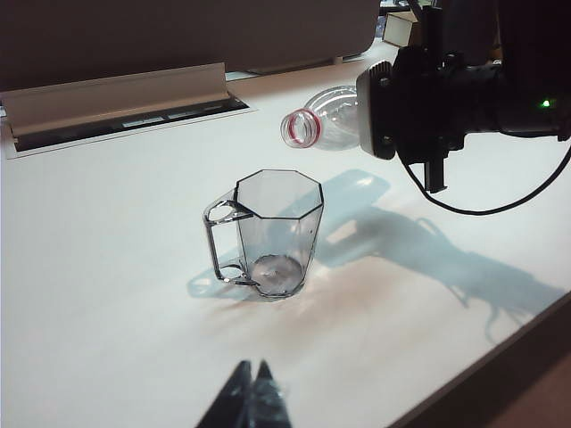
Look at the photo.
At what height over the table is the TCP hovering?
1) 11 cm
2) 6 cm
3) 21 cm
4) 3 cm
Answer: 3
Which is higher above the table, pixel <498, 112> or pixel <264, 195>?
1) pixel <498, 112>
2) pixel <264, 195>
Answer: 1
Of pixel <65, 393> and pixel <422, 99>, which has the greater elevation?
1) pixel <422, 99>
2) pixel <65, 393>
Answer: 1
